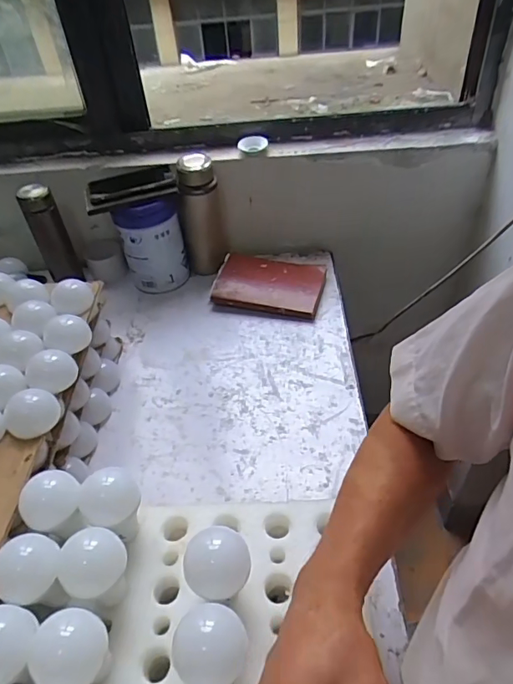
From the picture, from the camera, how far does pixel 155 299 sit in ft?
3.314

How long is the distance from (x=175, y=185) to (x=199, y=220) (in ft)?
0.287

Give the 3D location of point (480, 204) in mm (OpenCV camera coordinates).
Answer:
(471, -289, 1023)

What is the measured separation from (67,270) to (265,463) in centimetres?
61.6

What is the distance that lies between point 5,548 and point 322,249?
82.6 cm

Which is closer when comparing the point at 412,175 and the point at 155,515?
the point at 155,515

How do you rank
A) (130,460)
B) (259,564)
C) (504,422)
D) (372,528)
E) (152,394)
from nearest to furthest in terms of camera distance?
(504,422)
(372,528)
(259,564)
(130,460)
(152,394)

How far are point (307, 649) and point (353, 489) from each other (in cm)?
12.9

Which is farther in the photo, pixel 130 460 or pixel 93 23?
pixel 93 23

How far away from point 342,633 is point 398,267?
2.980 ft

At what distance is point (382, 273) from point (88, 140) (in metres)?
0.686

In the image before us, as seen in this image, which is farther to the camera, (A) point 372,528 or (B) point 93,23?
(B) point 93,23

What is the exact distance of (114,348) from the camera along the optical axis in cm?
88.3

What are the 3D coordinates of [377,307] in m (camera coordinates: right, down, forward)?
(0.281, -0.081, 1.135)

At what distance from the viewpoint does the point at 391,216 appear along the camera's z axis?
3.430 ft

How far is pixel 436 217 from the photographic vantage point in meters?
1.044

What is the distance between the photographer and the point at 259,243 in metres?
1.049

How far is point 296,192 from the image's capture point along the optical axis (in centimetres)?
99.4

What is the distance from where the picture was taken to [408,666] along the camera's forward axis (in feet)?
1.410

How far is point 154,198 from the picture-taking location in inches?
35.73

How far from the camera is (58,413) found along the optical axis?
63.8cm

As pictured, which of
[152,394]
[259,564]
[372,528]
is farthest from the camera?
[152,394]

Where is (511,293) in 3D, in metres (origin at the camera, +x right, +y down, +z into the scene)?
(0.162, -0.031, 0.309)
